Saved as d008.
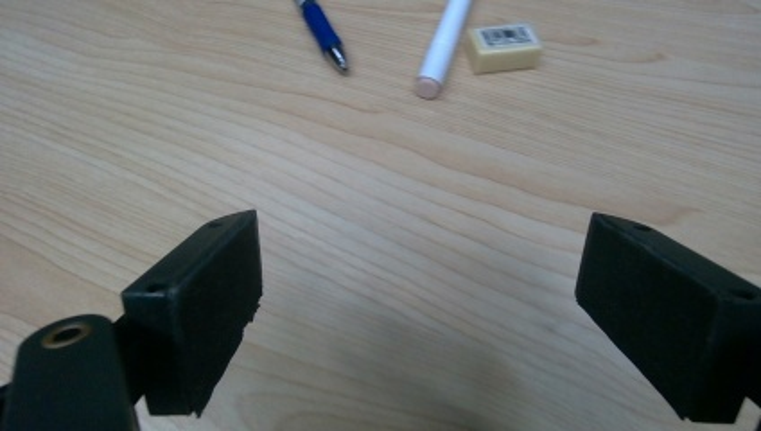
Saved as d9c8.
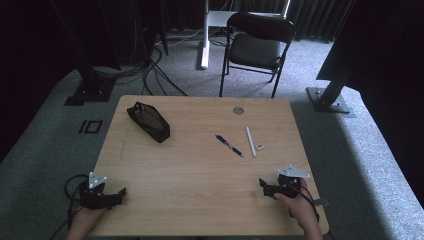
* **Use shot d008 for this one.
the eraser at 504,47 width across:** 24 mm
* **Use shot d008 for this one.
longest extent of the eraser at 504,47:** 36 mm
